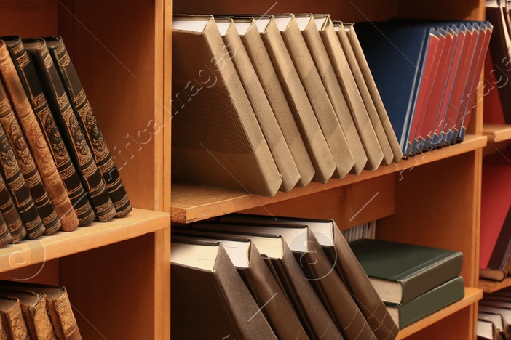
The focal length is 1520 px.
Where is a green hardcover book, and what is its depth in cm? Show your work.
Location: (405, 267)
Edges: (362, 264), (461, 273)
Size in pixels = √((461 - 362)² + (273 - 264)²) = 99 px
Actual size ≈ 14.8 cm
Depth = focal length · actual size / size in pixels = 1520 · 14.8 / 99 = 227.2 cm
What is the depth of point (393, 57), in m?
2.197
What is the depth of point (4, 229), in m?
1.610
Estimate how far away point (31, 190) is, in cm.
164.1
